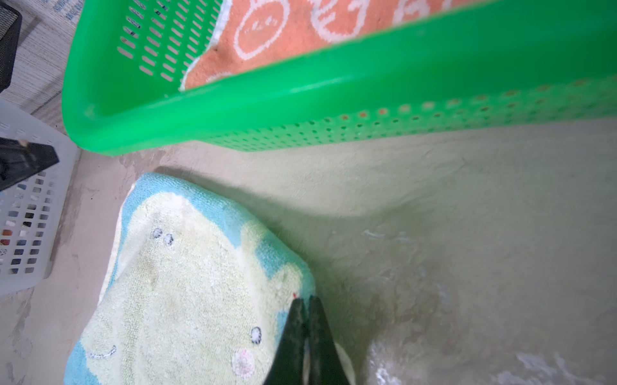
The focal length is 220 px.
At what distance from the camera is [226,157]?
0.19 metres

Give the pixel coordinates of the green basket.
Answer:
[333, 100]

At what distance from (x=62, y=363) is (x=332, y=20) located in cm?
40.5

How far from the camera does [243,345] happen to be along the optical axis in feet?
0.45

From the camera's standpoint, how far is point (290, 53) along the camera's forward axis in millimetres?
137

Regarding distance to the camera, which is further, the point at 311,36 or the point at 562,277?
the point at 311,36

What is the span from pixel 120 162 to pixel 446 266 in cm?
35.3

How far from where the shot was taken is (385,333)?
11.5 centimetres

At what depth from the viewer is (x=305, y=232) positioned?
146 millimetres

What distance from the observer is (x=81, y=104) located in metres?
0.11

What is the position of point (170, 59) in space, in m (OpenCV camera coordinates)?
(-0.097, -0.088, 0.157)

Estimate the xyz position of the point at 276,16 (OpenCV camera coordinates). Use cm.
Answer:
(-1.9, -11.2, 14.9)

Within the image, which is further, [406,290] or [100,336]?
[100,336]

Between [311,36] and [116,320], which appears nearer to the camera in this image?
[311,36]

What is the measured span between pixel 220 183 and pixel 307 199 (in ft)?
0.27

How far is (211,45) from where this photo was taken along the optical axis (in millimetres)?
166

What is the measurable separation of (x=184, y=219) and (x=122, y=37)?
0.12m

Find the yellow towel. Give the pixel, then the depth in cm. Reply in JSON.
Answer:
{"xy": [187, 283], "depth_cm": 16.7}

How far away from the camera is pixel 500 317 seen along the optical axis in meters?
0.10

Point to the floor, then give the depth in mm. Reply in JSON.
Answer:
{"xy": [434, 199], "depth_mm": 118}
